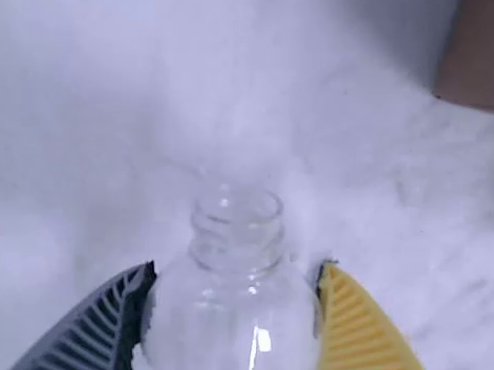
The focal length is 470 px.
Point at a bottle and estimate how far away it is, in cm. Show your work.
Position in the image: (232, 319)
Endpoints: (143, 320), (319, 320)
Span in pixels = 319 − 143 = 176 px
Real span ≈ 4.3 cm
Distance = focal length × real span / span in pixels = 470 × 4.3 / 176 = 11.5 cm
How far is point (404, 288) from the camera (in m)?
0.15
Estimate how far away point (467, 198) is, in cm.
14.2
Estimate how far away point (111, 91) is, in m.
0.13
